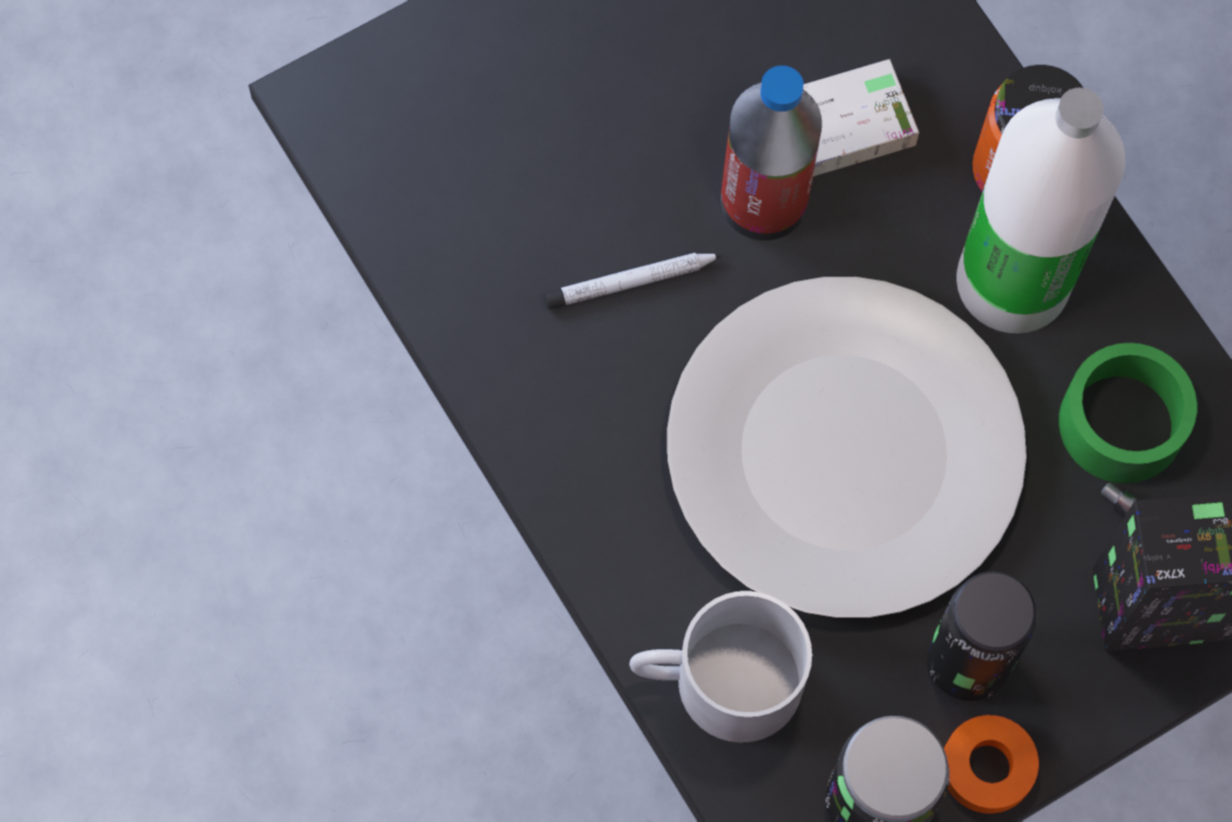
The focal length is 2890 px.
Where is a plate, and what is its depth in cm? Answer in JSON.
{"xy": [846, 447], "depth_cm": 217.7}
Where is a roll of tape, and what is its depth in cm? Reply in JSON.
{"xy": [1145, 372], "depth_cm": 218.2}
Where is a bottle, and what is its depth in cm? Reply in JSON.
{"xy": [1040, 212], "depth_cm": 199.8}
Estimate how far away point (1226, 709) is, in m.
3.001
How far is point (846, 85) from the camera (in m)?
2.251
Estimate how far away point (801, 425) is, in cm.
218.2
